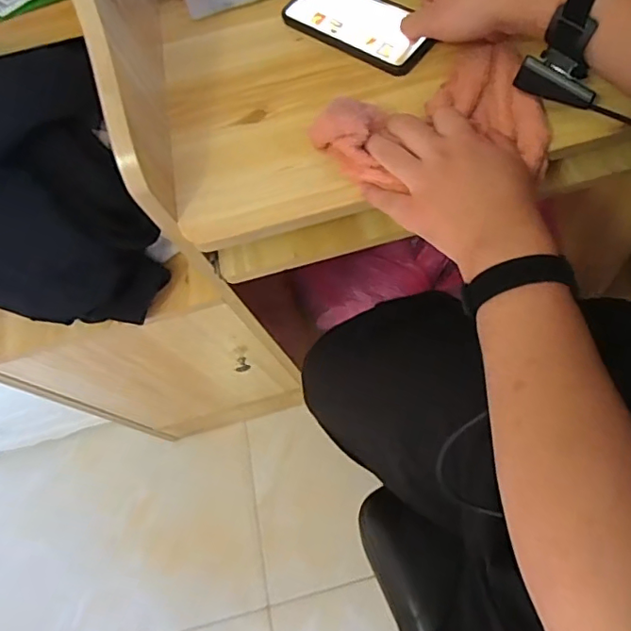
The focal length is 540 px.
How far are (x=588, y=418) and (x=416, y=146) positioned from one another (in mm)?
237

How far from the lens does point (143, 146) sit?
46.3cm

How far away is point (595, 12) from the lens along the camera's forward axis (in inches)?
14.39

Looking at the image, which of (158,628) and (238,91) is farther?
(158,628)

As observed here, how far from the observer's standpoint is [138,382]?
0.86m

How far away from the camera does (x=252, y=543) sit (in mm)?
1156

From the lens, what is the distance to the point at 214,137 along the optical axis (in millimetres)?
528

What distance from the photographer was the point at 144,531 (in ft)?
3.83

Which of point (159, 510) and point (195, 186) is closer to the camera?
point (195, 186)

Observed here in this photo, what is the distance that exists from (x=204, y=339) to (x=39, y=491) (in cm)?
77.7

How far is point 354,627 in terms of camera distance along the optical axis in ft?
3.30

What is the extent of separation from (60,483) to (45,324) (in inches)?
28.80

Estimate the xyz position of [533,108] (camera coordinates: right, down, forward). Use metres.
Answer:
(0.198, -0.189, 0.441)

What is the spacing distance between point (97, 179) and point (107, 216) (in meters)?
0.04

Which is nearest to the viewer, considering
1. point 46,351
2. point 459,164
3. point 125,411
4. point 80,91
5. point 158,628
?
point 459,164

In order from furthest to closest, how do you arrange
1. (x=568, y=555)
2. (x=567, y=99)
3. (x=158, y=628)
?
(x=158, y=628)
(x=567, y=99)
(x=568, y=555)

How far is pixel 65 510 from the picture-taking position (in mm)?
1231

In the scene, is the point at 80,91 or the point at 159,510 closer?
the point at 80,91

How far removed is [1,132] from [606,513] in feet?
1.79

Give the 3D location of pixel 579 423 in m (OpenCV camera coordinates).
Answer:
(0.148, 0.057, 0.291)

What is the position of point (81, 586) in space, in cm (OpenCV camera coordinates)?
(-43.0, 49.6, 116.2)

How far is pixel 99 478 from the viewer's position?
1248mm

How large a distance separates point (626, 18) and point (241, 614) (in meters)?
1.11
